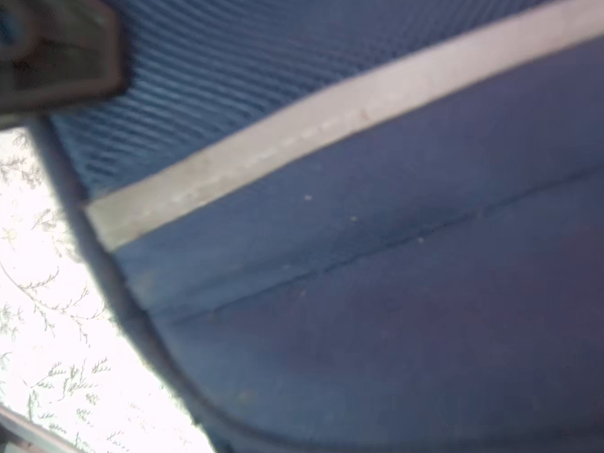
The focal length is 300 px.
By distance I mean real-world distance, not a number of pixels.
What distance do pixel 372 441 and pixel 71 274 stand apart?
267 millimetres

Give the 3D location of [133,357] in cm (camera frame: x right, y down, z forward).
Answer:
(-12.0, 8.8, 22.8)

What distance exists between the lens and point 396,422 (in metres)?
0.056

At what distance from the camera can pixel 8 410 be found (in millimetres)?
258

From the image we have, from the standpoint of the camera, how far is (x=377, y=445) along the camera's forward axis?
0.238 ft

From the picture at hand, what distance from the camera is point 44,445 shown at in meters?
0.246

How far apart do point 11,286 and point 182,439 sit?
0.183 m

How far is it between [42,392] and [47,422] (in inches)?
0.85

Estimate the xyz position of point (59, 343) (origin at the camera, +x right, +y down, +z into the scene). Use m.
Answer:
(-0.184, 0.084, 0.247)

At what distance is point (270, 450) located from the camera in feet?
0.236

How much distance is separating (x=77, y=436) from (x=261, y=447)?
25.2 centimetres

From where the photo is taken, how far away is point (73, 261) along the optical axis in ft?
0.808

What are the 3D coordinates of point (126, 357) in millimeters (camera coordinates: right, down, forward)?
(-126, 88, 230)

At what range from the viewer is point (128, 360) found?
0.753 ft

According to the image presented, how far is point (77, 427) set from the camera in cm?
23.9

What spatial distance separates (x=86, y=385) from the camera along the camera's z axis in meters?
0.238
